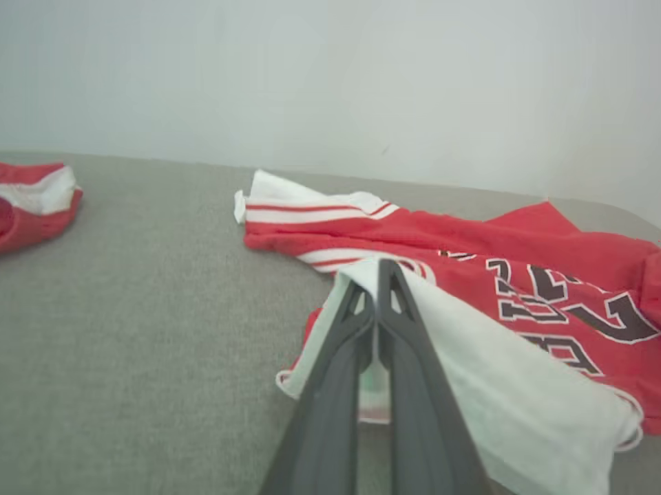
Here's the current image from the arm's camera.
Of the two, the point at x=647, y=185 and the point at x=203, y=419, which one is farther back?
point at x=647, y=185
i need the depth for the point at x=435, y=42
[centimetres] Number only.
52.0
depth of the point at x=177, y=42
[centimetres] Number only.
47.2
